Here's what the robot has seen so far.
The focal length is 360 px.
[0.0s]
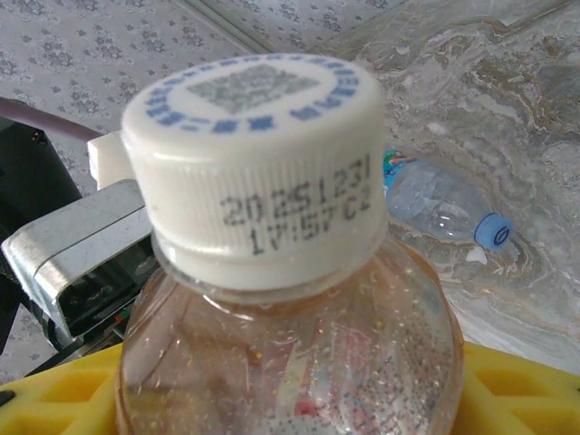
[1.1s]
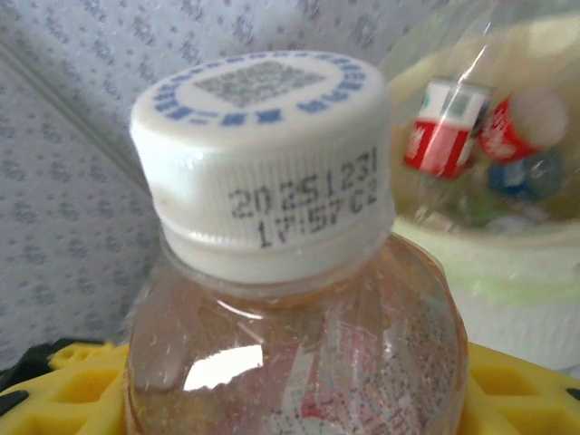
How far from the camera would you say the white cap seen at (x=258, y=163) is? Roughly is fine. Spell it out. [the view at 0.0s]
Five centimetres
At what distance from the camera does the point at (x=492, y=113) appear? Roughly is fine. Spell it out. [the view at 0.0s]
Forty centimetres
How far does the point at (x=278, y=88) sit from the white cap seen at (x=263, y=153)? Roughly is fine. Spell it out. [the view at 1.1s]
Two centimetres
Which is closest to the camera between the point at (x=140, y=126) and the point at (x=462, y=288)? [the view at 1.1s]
The point at (x=140, y=126)
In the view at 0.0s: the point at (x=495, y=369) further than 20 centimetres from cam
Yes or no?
No
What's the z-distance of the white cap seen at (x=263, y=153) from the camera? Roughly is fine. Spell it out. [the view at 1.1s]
Five centimetres
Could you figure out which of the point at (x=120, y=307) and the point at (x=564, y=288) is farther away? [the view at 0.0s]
The point at (x=564, y=288)
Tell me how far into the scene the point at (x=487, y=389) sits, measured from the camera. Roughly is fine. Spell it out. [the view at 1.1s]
Seven centimetres
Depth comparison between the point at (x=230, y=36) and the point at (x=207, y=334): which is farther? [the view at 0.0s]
The point at (x=230, y=36)
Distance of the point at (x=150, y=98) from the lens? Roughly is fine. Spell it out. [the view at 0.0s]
Six centimetres
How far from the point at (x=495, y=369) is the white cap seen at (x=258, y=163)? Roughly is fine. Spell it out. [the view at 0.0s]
Six centimetres
